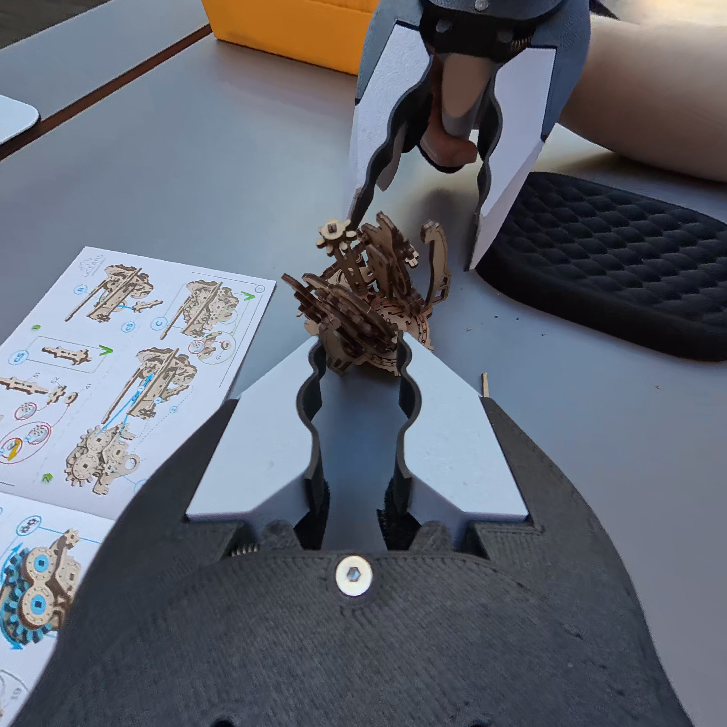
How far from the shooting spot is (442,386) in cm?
9.8

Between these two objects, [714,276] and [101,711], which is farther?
[714,276]

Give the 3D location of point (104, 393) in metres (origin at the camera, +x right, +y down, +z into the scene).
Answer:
(-0.143, 0.017, 0.168)

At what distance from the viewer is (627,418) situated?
0.560 feet

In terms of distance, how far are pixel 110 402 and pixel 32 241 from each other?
15.6 cm

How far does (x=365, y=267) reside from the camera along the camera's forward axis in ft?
0.489

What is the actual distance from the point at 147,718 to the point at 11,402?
8.21 inches

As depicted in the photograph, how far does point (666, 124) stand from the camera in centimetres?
23.4

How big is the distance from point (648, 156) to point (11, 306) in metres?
0.493

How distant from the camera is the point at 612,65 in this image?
0.717ft

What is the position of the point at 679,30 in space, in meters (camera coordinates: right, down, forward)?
(0.220, -0.231, 0.212)

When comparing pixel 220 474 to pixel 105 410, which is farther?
pixel 105 410

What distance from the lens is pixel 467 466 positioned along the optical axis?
7.2 centimetres

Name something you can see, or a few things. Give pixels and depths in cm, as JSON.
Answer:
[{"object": "grey table", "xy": [197, 177], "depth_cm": 25.5}, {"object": "open instruction booklet", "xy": [118, 373], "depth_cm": 17.4}]

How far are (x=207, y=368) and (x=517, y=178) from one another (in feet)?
0.628

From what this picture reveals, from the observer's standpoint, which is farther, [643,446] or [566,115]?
[566,115]

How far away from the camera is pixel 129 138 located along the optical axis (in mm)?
276

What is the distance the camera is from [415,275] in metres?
0.214
